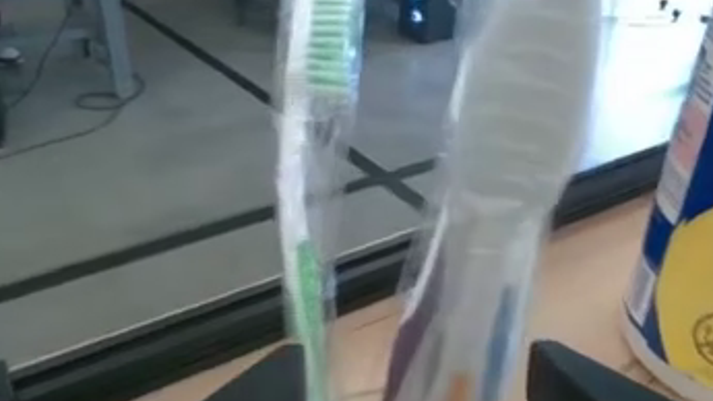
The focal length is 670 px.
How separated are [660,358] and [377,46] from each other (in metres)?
3.62

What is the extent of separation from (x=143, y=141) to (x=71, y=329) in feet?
3.77

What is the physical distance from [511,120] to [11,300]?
194.7 cm

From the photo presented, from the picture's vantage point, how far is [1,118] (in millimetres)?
2652

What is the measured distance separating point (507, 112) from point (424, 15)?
3.79 metres

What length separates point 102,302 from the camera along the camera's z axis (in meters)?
1.77

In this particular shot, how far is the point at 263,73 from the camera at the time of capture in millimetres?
3371

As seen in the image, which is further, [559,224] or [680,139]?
[559,224]

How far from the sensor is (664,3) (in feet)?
14.22

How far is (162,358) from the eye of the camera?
0.27 metres

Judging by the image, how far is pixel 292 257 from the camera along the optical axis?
0.16 meters

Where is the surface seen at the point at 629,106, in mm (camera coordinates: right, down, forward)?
(1221, -417, 3011)

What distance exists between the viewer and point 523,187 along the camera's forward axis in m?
0.10

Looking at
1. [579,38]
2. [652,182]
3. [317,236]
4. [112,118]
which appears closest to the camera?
[579,38]

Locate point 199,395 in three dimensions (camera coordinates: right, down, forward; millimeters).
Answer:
(-64, 80, 270)

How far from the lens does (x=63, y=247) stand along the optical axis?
201.3cm

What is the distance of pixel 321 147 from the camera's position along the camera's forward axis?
0.16 meters

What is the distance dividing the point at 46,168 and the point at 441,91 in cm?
173.4

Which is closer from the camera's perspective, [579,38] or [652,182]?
[579,38]

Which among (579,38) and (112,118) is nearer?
(579,38)

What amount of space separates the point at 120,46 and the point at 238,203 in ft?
3.91

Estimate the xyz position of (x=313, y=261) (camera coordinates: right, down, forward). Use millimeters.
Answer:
(-10, 14, 156)

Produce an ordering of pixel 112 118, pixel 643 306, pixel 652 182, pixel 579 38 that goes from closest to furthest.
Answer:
pixel 579 38, pixel 643 306, pixel 652 182, pixel 112 118
